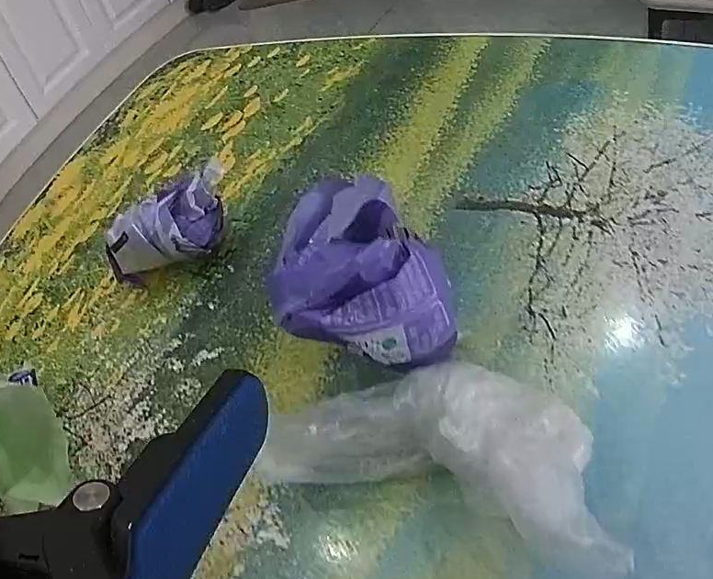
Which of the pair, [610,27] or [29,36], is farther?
[29,36]

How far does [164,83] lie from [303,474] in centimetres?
36.4

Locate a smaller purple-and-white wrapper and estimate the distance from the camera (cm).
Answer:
(167, 224), 23.5 cm

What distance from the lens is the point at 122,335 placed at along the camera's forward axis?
248 millimetres

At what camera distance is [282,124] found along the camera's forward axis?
304mm

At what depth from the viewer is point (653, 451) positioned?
0.136 m

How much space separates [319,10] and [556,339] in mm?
1700

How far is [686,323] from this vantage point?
15.3 centimetres

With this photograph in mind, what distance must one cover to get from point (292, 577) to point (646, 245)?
15.9cm

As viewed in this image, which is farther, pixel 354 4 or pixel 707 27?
pixel 354 4

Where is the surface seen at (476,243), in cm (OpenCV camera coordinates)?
(4.4, -1.7, 20.4)

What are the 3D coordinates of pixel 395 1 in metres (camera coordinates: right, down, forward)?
(0.081, -0.819, 1.473)

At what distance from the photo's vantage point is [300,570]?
0.510 ft

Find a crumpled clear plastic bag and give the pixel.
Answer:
[470, 440]

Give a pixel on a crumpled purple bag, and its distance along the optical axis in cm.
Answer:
[360, 274], 14.6 cm

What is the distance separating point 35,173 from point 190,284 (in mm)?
1782

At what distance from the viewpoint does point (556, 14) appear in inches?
45.41

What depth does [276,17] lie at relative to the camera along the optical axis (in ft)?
5.569

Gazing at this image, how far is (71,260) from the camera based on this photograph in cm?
30.6

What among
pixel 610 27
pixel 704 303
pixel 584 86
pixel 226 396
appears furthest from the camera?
pixel 610 27
